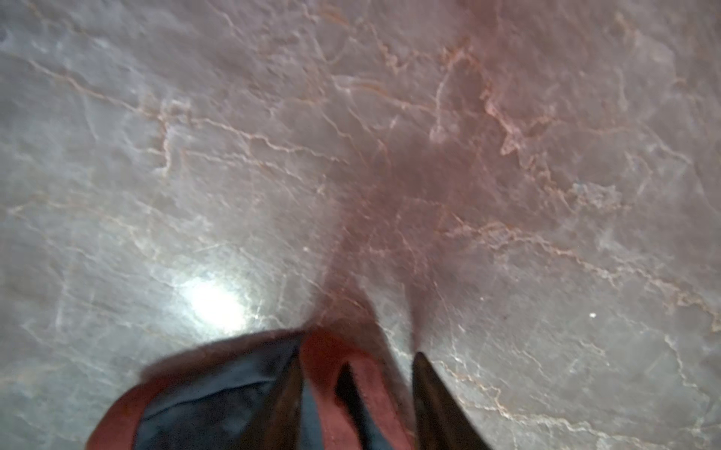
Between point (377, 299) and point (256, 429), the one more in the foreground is point (256, 429).
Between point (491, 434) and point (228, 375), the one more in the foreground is point (228, 375).
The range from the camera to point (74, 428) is four inches.
